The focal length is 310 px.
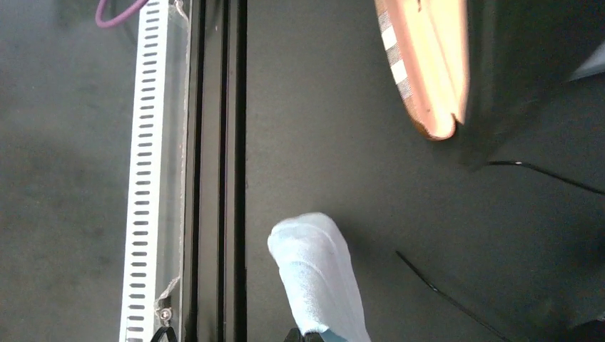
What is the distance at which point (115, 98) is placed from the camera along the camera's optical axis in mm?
364

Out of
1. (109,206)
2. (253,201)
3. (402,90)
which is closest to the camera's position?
(402,90)

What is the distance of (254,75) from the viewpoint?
0.337 meters

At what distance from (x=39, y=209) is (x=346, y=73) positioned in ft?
1.273

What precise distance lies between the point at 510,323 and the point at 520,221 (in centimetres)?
8.8

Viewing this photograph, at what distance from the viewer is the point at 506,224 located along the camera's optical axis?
10.71 inches

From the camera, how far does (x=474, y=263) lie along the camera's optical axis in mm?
273

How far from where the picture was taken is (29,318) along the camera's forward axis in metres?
0.345

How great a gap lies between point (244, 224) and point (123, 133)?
18.0 cm

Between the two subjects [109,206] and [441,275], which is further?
[109,206]

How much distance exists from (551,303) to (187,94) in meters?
0.402

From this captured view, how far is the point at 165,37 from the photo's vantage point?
1.190 ft

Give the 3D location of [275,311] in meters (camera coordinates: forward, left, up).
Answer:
(0.298, 0.023, -0.136)

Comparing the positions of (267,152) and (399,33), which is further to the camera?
(267,152)

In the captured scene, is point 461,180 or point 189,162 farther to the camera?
point 189,162

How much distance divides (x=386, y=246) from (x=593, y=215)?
17.5 centimetres

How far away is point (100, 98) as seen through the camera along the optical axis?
14.48 inches

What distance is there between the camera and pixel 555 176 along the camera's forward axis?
10.65 inches

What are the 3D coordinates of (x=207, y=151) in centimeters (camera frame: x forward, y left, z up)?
(33.5, 9.9, 2.2)

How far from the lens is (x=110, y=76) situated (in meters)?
0.370

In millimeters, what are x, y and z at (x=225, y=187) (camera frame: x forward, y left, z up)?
(331, 78, -16)

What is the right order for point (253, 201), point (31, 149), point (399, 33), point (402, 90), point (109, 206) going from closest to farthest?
point (402, 90), point (399, 33), point (253, 201), point (109, 206), point (31, 149)

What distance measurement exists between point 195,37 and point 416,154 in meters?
0.278
